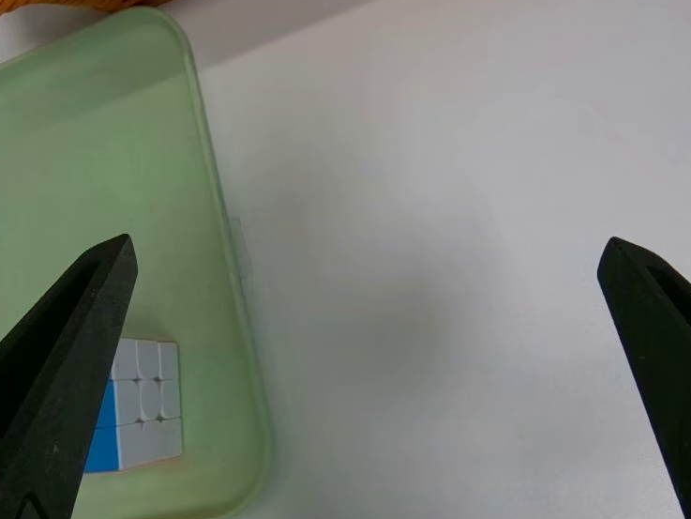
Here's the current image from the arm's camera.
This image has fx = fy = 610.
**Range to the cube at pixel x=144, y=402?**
10.3 in

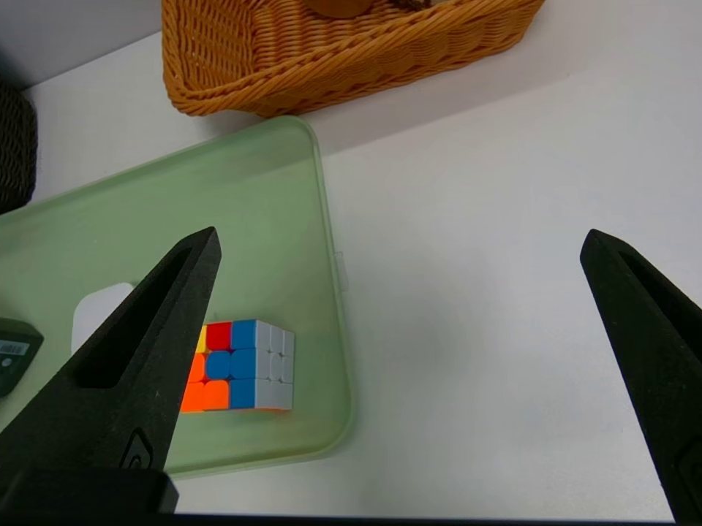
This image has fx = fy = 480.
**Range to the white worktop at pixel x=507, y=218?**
12.8 in

